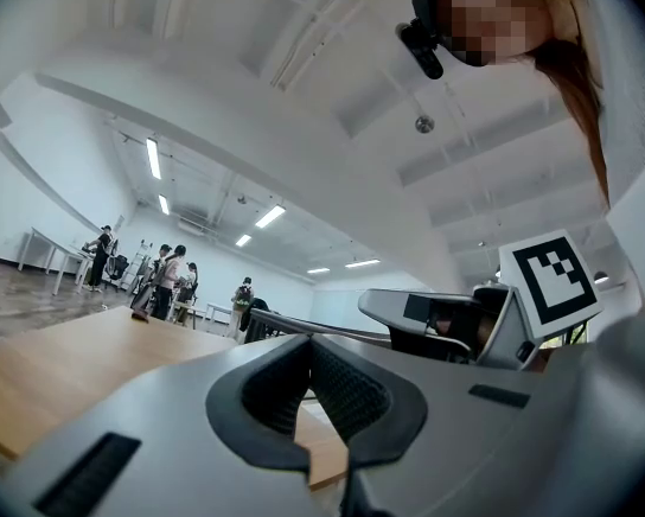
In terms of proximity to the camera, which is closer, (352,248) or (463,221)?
(463,221)

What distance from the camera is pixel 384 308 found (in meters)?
0.146

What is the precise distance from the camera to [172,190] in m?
3.875

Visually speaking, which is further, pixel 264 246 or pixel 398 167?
pixel 264 246

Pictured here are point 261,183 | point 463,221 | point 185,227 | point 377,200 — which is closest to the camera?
point 261,183

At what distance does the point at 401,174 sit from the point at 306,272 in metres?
4.391

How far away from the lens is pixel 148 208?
165.11 inches

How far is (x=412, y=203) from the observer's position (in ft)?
11.269

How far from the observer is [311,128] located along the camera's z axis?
1.931 metres

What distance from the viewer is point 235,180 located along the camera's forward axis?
139.59 inches

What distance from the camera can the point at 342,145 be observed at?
7.402ft

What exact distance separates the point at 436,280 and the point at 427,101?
3642 mm

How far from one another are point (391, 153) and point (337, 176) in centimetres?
143.2

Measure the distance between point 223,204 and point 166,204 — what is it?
5.572ft

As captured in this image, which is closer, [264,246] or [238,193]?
[238,193]

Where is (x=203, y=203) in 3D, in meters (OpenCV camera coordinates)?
(-3.454, -1.589, 4.435)

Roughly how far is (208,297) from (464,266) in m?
8.436

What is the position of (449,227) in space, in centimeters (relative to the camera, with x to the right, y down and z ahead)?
(329.6, -77.4, 408.9)

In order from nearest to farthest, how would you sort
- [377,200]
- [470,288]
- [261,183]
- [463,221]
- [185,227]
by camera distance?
1. [261,183]
2. [377,200]
3. [463,221]
4. [185,227]
5. [470,288]

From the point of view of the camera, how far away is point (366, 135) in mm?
2474

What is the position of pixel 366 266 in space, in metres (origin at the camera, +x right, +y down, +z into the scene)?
(1.488, 0.263, 5.935)

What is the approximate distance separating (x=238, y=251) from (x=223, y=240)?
0.666 meters

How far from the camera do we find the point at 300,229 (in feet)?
17.272
